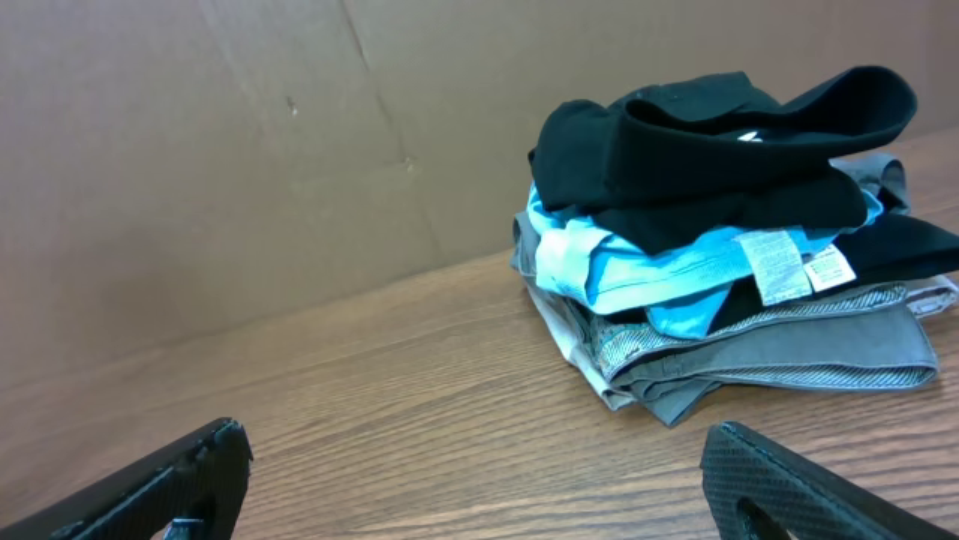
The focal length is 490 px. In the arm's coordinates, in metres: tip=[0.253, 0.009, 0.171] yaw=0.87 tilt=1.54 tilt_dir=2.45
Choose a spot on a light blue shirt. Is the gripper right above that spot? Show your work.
Light blue shirt: pixel (594, 269)
Going straight down, the gripper lands: below the picture
Offset right in the picture: about 0.051 m
Offset up in the picture: about 0.209 m
Picture right, in the arm's axes = (cos(yaw), sin(yaw)) = (cos(0.87), sin(0.87)) = (0.645, 0.764)
Picture up, in the arm's axes = (-sin(yaw), cos(yaw)) = (-0.764, 0.645)
Move = offset right * picture right + offset up * picture up = 0.051 * (0.645, 0.764) + 0.209 * (-0.764, 0.645) = (-0.127, 0.174) m
Goal = tip + move = (0.253, 0.009) + (-0.127, 0.174) = (0.126, 0.183) m
Length of the move = sqrt((-0.127)^2 + 0.174^2) = 0.215 m
Lined up (within 0.02 m)? 0.215 >= 0.02, so no
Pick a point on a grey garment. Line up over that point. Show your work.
Grey garment: pixel (863, 353)
Going straight down, the gripper lands: below the picture
Offset right in the picture: about 0.188 m
Offset up in the picture: about 0.165 m
Picture right, in the arm's axes = (cos(yaw), sin(yaw)) = (cos(0.87), sin(0.87)) = (0.645, 0.764)
Picture up, in the arm's axes = (-sin(yaw), cos(yaw)) = (-0.764, 0.645)
Move = offset right * picture right + offset up * picture up = 0.188 * (0.645, 0.764) + 0.165 * (-0.764, 0.645) = (-0.005, 0.250) m
Goal = tip + move = (0.253, 0.009) + (-0.005, 0.250) = (0.248, 0.259) m
Length of the move = sqrt((-0.005)^2 + 0.250^2) = 0.250 m
Lined up before moving (within 0.02 m)? 0.250 >= 0.02, so no
